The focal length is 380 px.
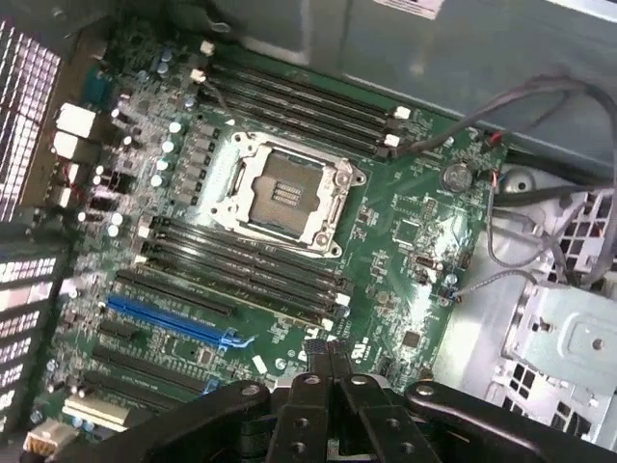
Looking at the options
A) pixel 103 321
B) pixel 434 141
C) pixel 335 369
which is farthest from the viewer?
pixel 103 321

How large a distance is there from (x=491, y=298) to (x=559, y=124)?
0.133 m

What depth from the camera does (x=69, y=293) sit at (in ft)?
0.940

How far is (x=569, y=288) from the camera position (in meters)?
0.198

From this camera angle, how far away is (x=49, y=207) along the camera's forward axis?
0.271 meters

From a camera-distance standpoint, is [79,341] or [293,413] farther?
[79,341]

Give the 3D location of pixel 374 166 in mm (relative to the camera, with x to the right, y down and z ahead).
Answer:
(49, -51, 280)

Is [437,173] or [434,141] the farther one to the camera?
[437,173]

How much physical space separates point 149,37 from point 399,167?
0.211m

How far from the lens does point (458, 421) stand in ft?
0.296

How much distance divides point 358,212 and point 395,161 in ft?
0.153

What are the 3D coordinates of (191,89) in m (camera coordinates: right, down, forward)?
(-0.081, -0.102, 0.263)

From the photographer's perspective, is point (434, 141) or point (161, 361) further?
point (161, 361)

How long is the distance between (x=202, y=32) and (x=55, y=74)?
0.103 meters

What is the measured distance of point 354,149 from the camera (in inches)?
10.89

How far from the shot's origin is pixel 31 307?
265mm

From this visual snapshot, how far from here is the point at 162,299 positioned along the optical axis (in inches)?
11.22

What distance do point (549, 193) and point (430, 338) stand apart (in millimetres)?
145

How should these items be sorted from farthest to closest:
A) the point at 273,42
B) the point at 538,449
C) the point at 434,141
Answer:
the point at 273,42 → the point at 434,141 → the point at 538,449

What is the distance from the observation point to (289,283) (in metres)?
0.281

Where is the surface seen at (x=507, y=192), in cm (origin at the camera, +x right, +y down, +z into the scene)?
(15.5, -3.4, 29.3)

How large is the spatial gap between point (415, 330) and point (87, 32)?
0.315 meters

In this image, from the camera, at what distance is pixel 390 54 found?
0.223 m
